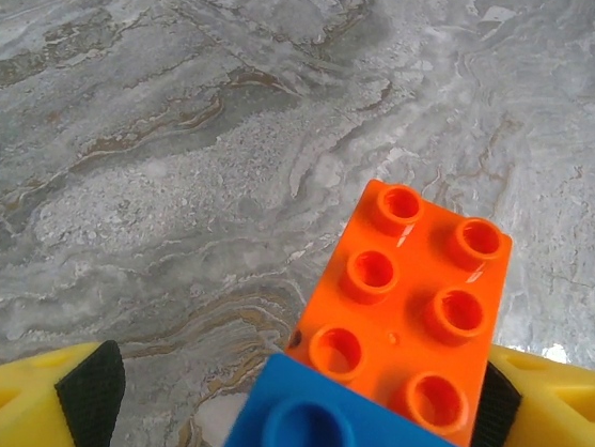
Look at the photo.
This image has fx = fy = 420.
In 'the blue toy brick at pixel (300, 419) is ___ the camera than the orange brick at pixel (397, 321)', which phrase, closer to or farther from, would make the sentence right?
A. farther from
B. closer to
B.

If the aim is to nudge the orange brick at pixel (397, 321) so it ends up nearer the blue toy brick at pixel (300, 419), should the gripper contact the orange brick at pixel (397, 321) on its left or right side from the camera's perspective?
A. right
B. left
A.

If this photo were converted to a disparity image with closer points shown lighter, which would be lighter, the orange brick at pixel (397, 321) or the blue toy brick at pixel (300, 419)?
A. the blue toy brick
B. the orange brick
A.

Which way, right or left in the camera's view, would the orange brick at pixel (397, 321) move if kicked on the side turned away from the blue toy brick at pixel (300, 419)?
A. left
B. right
A.

